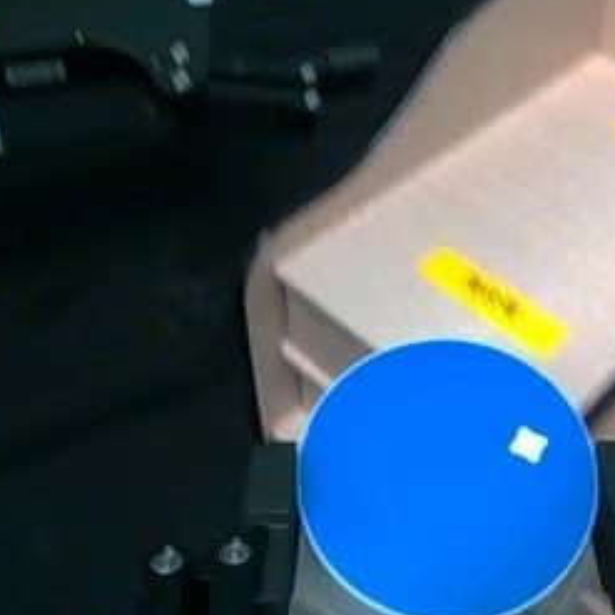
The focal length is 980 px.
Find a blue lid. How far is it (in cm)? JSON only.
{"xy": [444, 459], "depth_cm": 15.6}
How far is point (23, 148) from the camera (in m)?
0.47
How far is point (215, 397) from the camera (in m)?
0.36
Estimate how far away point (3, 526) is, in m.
0.32
